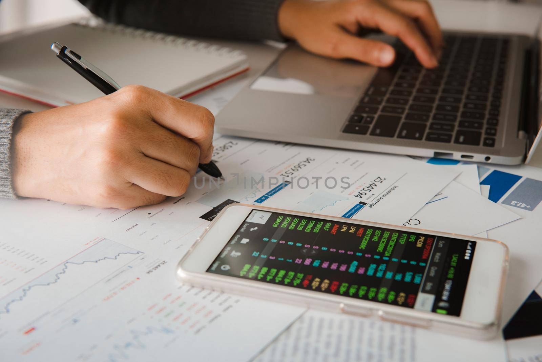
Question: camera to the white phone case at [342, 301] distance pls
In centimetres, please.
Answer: 31.3 centimetres.

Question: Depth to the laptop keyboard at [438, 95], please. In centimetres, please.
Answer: 48.5 centimetres.

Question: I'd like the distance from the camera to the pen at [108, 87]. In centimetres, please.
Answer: 40.9 centimetres.

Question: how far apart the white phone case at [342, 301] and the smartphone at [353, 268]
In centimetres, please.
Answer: 2.0 centimetres.

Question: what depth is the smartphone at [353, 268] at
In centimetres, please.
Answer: 32.8 centimetres.

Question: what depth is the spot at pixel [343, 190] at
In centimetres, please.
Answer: 39.9 centimetres.

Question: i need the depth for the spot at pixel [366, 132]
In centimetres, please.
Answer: 43.7 centimetres.

